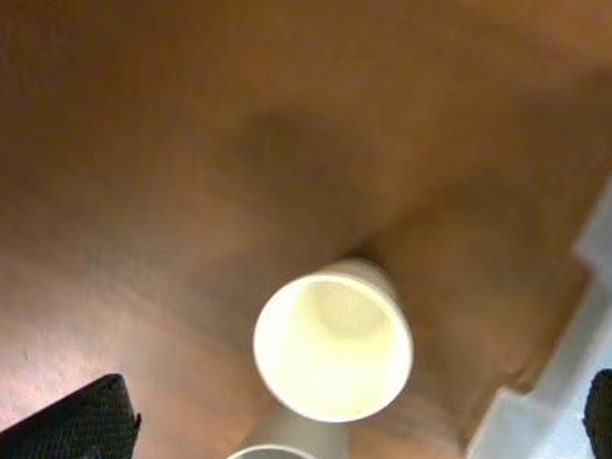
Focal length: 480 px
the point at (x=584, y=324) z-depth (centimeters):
28.1
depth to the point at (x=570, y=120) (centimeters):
26.8
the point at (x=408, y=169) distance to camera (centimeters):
29.5
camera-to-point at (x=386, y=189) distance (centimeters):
30.0
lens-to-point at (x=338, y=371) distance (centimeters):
27.9
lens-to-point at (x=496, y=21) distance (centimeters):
27.0
